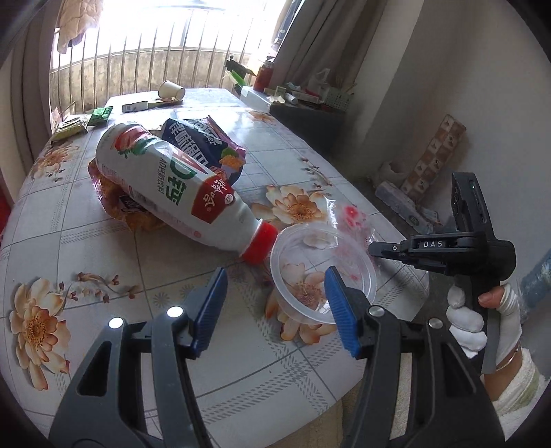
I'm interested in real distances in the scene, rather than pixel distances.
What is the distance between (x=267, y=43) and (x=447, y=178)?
182.9 cm

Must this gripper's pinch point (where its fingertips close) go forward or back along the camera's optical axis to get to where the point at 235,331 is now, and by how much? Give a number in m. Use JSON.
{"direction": "forward", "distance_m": 0.024}

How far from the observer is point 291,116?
0.991 metres

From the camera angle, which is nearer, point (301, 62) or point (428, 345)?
point (428, 345)

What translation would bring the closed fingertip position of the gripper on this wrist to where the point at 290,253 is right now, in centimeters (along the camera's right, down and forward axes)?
(1.3, 0.2, 9.7)

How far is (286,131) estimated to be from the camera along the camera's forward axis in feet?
1.551

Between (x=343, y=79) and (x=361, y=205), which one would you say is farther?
(x=343, y=79)

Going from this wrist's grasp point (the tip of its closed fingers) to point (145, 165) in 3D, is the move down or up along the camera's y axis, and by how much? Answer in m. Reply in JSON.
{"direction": "up", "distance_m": 0.081}

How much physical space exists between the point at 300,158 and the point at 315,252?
220mm

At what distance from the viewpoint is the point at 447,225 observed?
1.161m

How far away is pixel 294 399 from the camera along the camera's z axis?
0.122 meters

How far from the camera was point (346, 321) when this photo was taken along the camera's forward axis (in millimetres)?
81

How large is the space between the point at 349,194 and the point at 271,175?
138 mm

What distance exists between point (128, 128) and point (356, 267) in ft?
0.924

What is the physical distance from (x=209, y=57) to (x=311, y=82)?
4.062ft

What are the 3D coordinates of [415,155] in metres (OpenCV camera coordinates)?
(1.153, -0.539, 1.441)

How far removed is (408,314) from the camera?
0.671 feet

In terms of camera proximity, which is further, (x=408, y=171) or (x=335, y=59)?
(x=408, y=171)

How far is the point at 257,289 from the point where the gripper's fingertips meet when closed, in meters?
0.068

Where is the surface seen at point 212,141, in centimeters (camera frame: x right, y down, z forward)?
(-8.1, -9.7, 24.0)

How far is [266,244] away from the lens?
18.6 cm

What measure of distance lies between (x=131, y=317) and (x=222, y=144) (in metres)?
0.218

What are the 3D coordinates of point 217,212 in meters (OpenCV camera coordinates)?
(-0.049, -0.006, 0.167)

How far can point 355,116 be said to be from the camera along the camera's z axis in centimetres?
125.0

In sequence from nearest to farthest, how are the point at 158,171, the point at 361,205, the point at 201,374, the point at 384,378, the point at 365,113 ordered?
the point at 384,378, the point at 201,374, the point at 158,171, the point at 361,205, the point at 365,113

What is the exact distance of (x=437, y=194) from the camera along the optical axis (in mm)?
1331

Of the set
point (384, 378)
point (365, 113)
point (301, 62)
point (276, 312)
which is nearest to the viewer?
point (384, 378)
